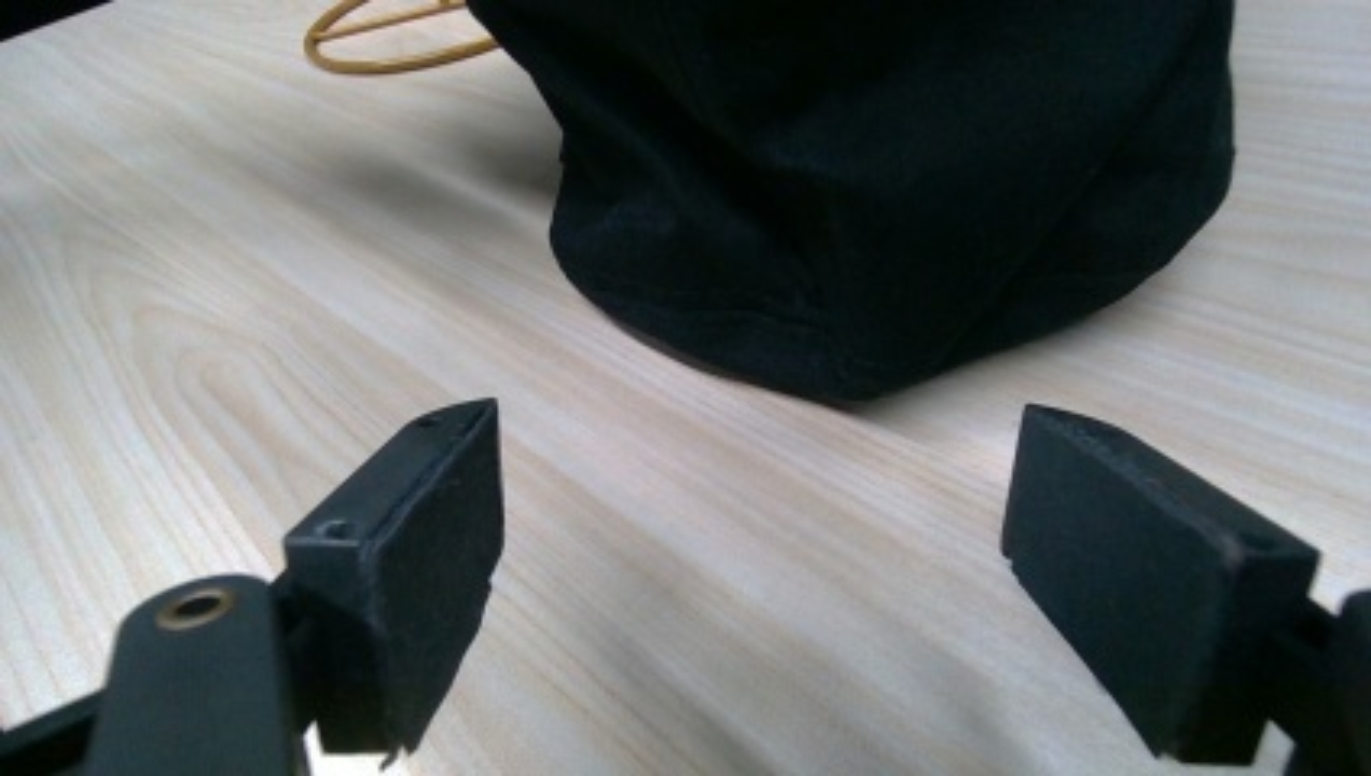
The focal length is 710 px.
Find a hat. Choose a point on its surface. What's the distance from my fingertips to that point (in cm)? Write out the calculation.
Where the fingertips would meet: pixel (739, 428), depth: about 11.2 cm
Hat: pixel (890, 179), depth: about 12.6 cm
Ahead = object depth - fingertip depth = 12.6 - 11.2 = 1.4 cm
Right of the fingertips: about 2.8 cm
Down from the fingertips: about -4.4 cm
Total distance = sqrt(ahead^2 + right^2 + down^2) = sqrt(1.4^2 + 2.8^2 + (-4.4)^2) = 5.4 cm
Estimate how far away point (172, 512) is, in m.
0.170
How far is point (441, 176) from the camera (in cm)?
26.1
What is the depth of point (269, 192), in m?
0.275
